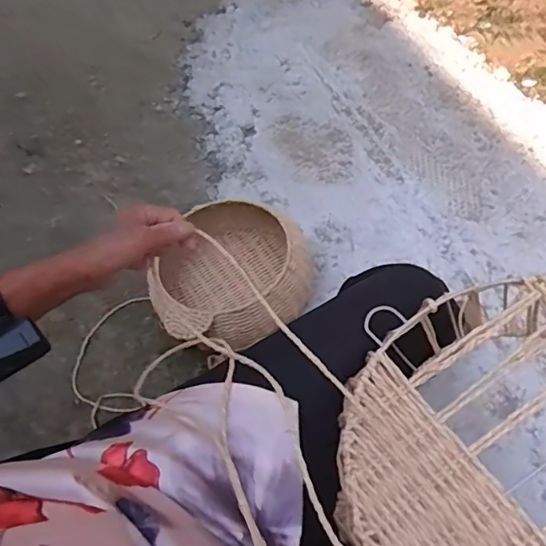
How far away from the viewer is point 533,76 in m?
1.46

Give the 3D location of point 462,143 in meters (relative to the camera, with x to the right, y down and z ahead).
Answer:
(0.467, -0.319, 1.295)

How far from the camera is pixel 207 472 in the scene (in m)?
0.41

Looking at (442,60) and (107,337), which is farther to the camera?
(442,60)

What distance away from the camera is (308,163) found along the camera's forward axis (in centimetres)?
125.9

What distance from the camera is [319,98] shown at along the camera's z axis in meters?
1.40

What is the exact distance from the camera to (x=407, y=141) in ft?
4.25

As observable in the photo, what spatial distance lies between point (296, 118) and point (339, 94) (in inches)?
5.68

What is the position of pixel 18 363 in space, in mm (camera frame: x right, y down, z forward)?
(-207, 74, 428)

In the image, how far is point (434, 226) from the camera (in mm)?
1137

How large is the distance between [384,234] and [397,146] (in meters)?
0.29

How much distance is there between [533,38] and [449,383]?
120.1 centimetres

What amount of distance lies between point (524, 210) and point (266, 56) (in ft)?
2.63

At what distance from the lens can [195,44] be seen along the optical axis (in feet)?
5.03

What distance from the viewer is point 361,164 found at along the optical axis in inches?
49.17

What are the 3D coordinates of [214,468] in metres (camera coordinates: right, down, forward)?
(-0.047, 0.156, 0.417)

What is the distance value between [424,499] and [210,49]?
4.620 feet

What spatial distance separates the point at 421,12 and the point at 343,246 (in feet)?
3.14

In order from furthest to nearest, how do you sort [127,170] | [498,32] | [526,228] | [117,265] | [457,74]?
[498,32]
[457,74]
[127,170]
[526,228]
[117,265]

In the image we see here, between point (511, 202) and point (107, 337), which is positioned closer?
point (107, 337)

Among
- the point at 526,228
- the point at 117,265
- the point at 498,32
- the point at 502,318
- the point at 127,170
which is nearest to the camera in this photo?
the point at 502,318

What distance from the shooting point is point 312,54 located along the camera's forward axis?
1487 mm

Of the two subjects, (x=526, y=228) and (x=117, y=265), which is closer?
(x=117, y=265)
